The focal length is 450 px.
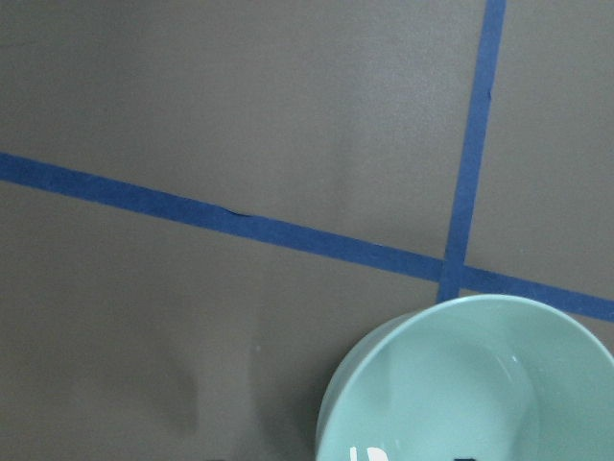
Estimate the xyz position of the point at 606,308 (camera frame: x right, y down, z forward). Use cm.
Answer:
(14.0, 3.6, 20.7)

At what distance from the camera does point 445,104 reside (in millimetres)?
196

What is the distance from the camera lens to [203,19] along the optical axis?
177 millimetres

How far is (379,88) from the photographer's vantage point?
0.623 ft

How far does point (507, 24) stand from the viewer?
8.01 inches

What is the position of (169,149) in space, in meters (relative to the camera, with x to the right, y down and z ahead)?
(-0.053, -0.032, 0.173)

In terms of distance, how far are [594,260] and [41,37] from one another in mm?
252

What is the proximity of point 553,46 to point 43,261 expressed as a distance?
0.778 feet

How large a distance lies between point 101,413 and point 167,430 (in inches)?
0.98

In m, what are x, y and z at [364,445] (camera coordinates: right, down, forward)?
(0.023, 0.085, 0.178)

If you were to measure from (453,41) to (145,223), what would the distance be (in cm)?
15.3

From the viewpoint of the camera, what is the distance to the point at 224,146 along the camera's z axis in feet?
0.580

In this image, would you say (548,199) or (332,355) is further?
(548,199)

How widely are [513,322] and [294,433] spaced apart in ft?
0.311

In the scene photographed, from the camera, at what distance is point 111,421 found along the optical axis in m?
0.165

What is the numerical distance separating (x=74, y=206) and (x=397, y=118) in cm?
13.4

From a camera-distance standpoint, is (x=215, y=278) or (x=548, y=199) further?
(x=548, y=199)

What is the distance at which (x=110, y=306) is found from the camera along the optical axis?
16.6 cm

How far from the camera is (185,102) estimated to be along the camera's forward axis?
0.175 m

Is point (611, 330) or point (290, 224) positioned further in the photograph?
point (611, 330)

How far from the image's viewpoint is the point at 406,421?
183 millimetres
